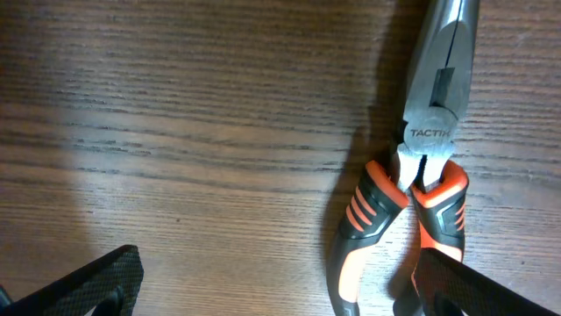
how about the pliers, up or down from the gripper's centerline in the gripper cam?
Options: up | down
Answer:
up
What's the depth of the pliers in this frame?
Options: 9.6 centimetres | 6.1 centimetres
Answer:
9.6 centimetres
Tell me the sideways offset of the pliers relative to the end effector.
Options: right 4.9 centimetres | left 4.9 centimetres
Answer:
right 4.9 centimetres
